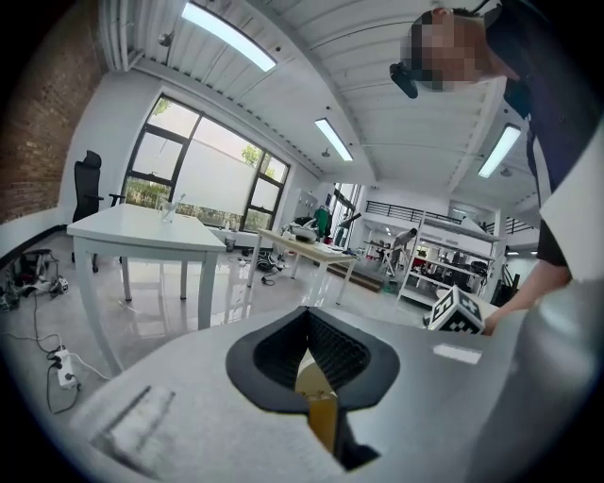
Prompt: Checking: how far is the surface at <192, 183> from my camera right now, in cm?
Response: Roughly 220.8 centimetres

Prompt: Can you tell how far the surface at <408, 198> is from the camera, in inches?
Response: Roughly 202.3 inches

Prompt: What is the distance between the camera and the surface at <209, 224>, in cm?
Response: Roughly 269.4 centimetres

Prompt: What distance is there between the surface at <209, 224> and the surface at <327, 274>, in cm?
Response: Roughly 280.4 centimetres

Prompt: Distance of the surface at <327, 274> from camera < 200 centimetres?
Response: Nope

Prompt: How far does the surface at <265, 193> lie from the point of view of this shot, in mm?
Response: Roughly 3527 millimetres

